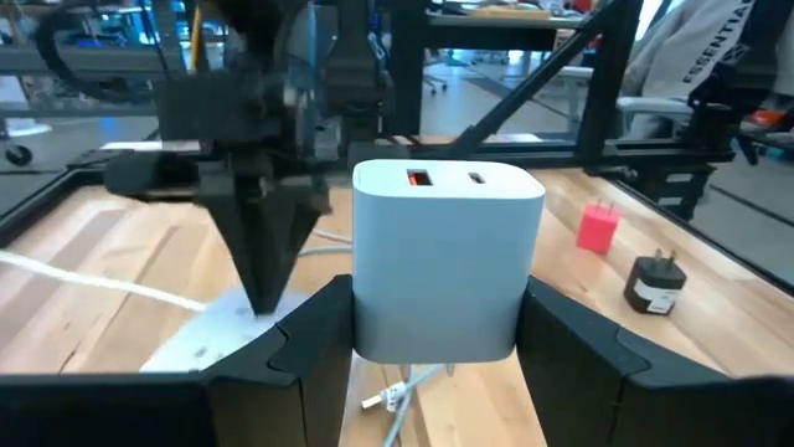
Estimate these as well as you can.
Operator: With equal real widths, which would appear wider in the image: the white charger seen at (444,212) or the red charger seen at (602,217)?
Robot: The white charger
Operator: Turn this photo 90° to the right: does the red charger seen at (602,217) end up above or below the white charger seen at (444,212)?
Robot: Below
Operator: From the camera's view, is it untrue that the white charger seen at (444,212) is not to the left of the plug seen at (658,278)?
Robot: Yes
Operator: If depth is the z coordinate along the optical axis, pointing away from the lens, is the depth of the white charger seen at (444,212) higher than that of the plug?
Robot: No
